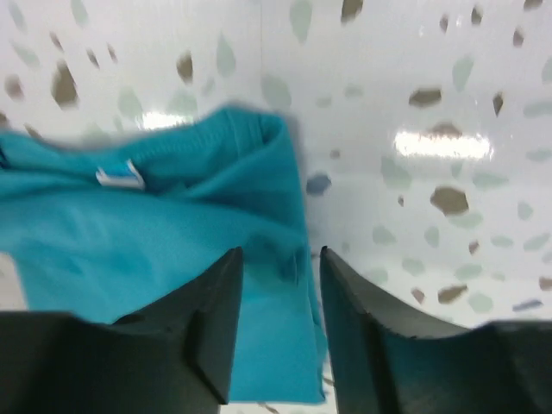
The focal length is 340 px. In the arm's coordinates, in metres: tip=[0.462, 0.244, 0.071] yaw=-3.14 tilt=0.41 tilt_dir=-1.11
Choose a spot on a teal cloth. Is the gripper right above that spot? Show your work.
Teal cloth: pixel (97, 250)
Where the gripper would land: (287, 232)
Gap right in the image ≈ -0.115 m
Gap up in the image ≈ -0.029 m
Image right, in the arm's axes = (cos(yaw), sin(yaw)) = (cos(-3.14), sin(-3.14)) = (-1.000, -0.002)
Image up, in the arm's axes = (-sin(yaw), cos(yaw)) = (0.002, -1.000)
Move = gap right × image right + gap up × image up = -0.115 × (-1.000, -0.002) + (-0.029) × (0.002, -1.000) = (0.115, 0.029) m
New position = tip + move = (0.462, 0.244) + (0.115, 0.029) = (0.577, 0.273) m
Length of the move = √(0.115² + 0.029²) = 0.119 m
Lined up (within 0.02 m)? 0.119 ≥ 0.02, so no
